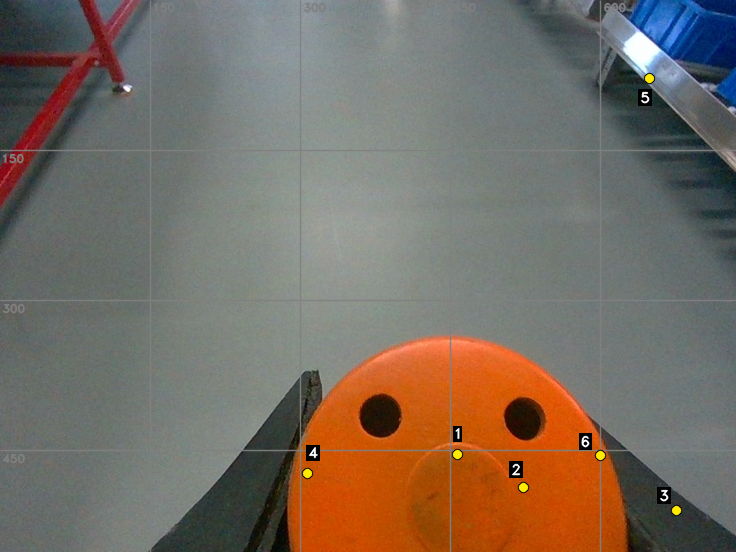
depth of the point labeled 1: 6.3 cm
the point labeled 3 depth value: 6.4 cm
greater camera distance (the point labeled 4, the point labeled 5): the point labeled 5
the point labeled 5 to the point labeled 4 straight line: 206.9 cm
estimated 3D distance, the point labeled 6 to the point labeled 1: 2.2 cm
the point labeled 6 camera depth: 6.6 cm
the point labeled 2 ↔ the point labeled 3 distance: 2.3 cm
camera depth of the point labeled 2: 6.3 cm
